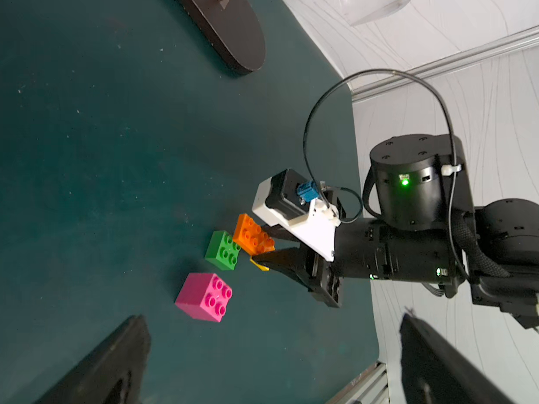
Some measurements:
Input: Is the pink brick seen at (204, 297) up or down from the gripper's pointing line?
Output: down
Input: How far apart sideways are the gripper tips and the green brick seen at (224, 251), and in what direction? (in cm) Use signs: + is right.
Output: -5.8
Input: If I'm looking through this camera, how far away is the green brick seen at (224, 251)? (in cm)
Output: 32.0
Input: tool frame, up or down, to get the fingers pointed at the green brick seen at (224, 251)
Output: down
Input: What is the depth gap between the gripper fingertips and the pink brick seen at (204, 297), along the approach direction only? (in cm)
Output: 12.8
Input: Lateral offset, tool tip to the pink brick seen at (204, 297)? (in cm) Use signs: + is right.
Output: -6.7
